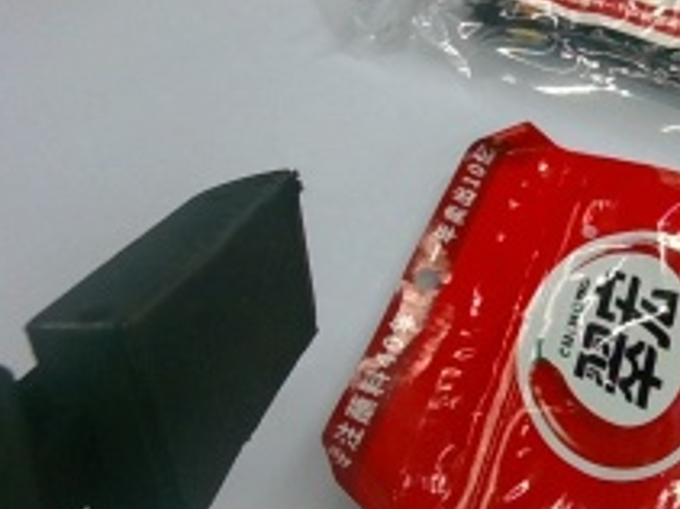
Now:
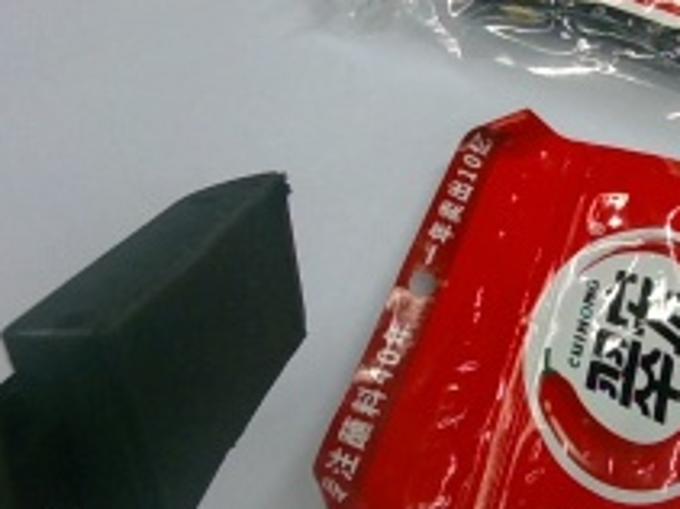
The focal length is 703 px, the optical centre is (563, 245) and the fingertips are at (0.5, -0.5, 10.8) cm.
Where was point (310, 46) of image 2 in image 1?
[332, 67]
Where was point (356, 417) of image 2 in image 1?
[362, 395]
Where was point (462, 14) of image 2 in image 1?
[472, 36]
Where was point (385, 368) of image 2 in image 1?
[390, 354]
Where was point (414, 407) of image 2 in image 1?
[415, 388]
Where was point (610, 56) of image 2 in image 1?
[607, 74]
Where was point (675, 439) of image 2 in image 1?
[655, 423]
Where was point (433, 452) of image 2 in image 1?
[431, 428]
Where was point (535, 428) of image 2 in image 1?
[525, 410]
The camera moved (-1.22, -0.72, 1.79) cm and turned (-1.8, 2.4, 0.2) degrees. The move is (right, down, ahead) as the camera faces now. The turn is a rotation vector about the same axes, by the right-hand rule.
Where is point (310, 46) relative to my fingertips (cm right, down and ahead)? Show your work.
Match in image 1: (332, 67)
Lens distortion: small
Corrected for the turn = (332, 67) rotated by (1.8, -2.4, -0.2) degrees = (296, 41)
Disparity in x = 296 - 310 = -14 px
Pixels from centre = 296 - 563 = -267 px
Depth = (focal length * move right - pixels from centre * move ahead) / disparity = (703 * (-1.22) - (-267) * 1.79) / (-14) = (-857.66 - (-477.93)) / (-14) = -379.73 / (-14) = 27.1 cm
Right of the camera = (x - centre x) * depth / focal length = (310 - 563) * 27.1 / 703 = -9.8 cm
Down from the camera = (y - centre y) * depth / focal length = (46 - 245) * 27.1 / 703 = -7.7 cm
From the fingertips = (right, down, depth) - fingertips = (-9.8, -7.7, 27.1) - (0.5, -0.5, 10.8) = (-10.3, -7.2, 16.3) cm
If I closed now, would that point be between the fingertips? no
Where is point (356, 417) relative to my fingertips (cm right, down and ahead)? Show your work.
Match in image 1: (362, 395)
Lens distortion: small
Corrected for the turn = (362, 395) rotated by (1.8, -2.4, -0.2) degrees = (332, 375)
Disparity in y = 375 - 417 = -42 px
Pixels from centre = 375 - 245 = 130 px
Depth = (focal length * move down - pixels from centre * move ahead) / disparity = (703 * (-0.72) - 130 * 1.79) / (-42) = (-506.16 - 232.7) / (-42) = -738.86 / (-42) = 17.6 cm
Right of the camera = (x - centre x) * depth / focal length = (356 - 563) * 17.6 / 703 = -5.2 cm
Down from the camera = (y - centre y) * depth / focal length = (417 - 245) * 17.6 / 703 = 4.3 cm
From the fingertips = (right, down, depth) - fingertips = (-5.2, 4.3, 17.6) - (0.5, -0.5, 10.8) = (-5.7, 4.8, 6.8) cm
If I closed now, would that point be between the fingertips? no
